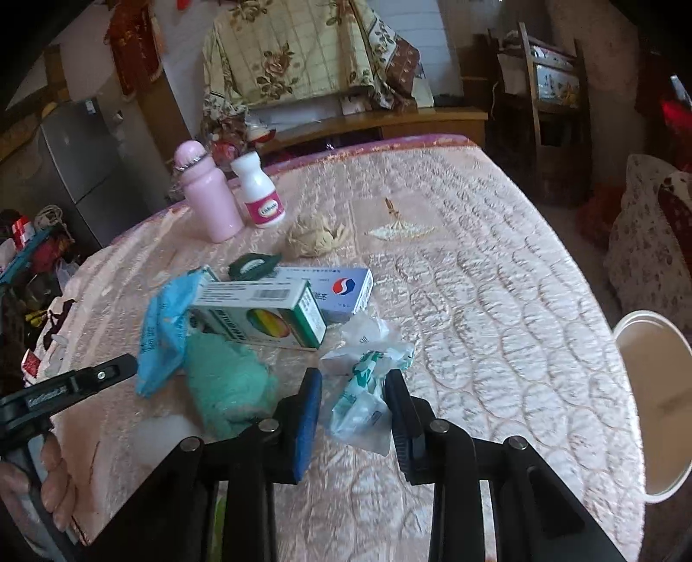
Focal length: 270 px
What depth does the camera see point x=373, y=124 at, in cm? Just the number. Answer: 107.8
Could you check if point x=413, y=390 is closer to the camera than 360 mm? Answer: Yes
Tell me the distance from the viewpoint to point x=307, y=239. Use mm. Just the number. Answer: 254
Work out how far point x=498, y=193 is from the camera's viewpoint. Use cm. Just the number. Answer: 29.6
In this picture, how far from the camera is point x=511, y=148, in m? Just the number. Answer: 1.019
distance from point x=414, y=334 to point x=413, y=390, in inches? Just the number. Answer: 1.7
